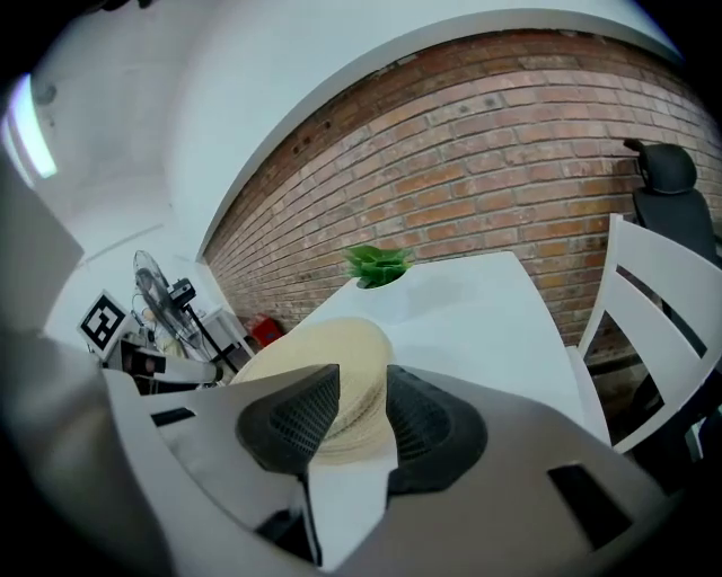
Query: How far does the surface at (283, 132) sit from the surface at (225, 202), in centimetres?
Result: Straight-line distance, the surface at (225, 202) to the surface at (283, 132): 68.3 cm.
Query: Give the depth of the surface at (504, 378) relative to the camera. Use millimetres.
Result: The distance between the lens and the surface at (504, 378) is 158 mm.
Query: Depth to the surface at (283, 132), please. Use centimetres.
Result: The estimated depth of the surface at (283, 132) from the camera is 52.2 cm.
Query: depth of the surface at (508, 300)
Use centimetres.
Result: The z-distance from the camera to the surface at (508, 300) is 26.9 cm.
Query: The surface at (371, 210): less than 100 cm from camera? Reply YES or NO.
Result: YES.
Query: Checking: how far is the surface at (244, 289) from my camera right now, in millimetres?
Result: The depth of the surface at (244, 289) is 1558 mm.
